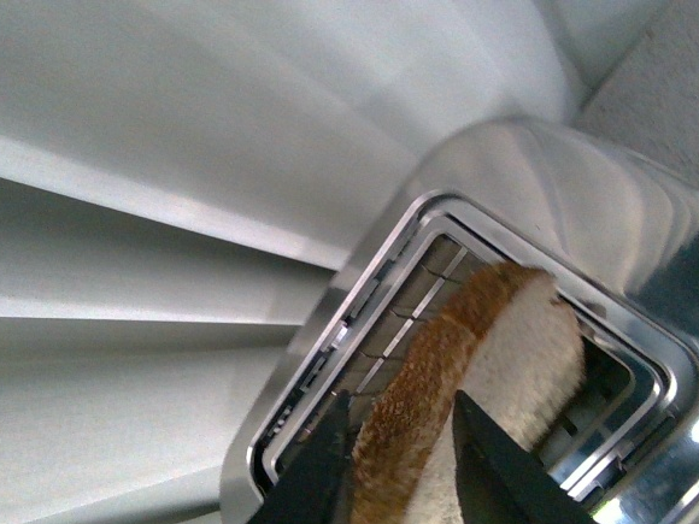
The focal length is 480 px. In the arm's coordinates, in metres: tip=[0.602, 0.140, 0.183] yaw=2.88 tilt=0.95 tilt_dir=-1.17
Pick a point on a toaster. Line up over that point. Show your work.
Toaster: pixel (640, 241)
Going straight down, the gripper lands at: (520, 395)
Offset right in the picture ≈ 0.035 m
Offset up in the picture ≈ 0.051 m
Picture right, in the arm's axes = (cos(yaw), sin(yaw)) = (cos(2.88), sin(2.88)) = (-0.966, 0.259)
Picture up, in the arm's axes = (-sin(yaw), cos(yaw)) = (-0.259, -0.966)
Move = offset right × picture right + offset up × picture up = 0.035 × (-0.966, 0.259) + 0.051 × (-0.259, -0.966) = (-0.047, -0.040) m
New position = tip + move = (0.602, 0.140) + (-0.047, -0.040) = (0.555, 0.100) m
Length of the move = √((-0.047)² + (-0.040)²) = 0.062 m
Lined up before the move (within 0.02 m)? 0.062 ≥ 0.02, so no
